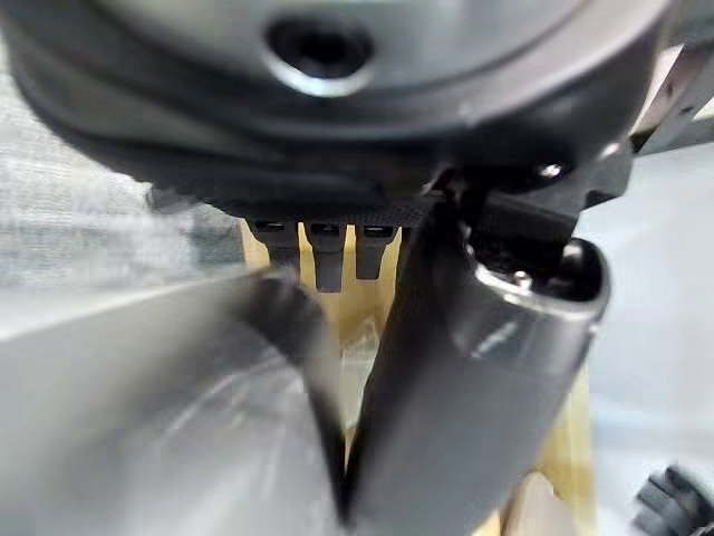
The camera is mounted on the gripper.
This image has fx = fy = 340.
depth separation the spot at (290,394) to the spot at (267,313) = 26 millimeters
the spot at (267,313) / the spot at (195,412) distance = 43 millimeters
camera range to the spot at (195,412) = 74 millimeters
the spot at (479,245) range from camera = 60 millimeters
